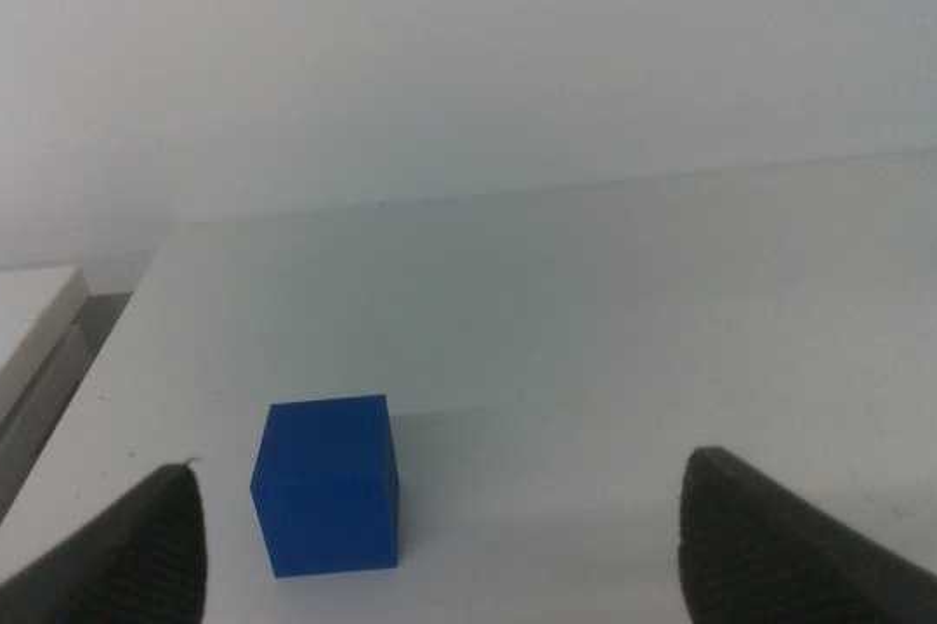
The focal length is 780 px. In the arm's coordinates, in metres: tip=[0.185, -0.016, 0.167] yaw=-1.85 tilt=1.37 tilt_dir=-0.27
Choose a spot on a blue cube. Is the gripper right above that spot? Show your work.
Blue cube: at (325, 482)
Spot straight below the gripper: below the picture
Offset right in the picture ≈ -0.043 m
Offset up in the picture ≈ 0.125 m
Picture right, in the arm's axes = (cos(yaw), sin(yaw)) = (cos(-1.85), sin(-1.85)) = (-0.276, -0.961)
Picture up, in the arm's axes = (-sin(yaw), cos(yaw)) = (0.961, -0.276)
Move = offset right × picture right + offset up × picture up = -0.043 × (-0.276, -0.961) + 0.125 × (0.961, -0.276) = (0.132, 0.007) m
Target = tip + move = (0.185, -0.016) + (0.132, 0.007) = (0.317, -0.009) m
Distance to move = √(0.132² + 0.007²) = 0.132 m
Lined up (within 0.02 m)? 0.132 ≥ 0.02, so no
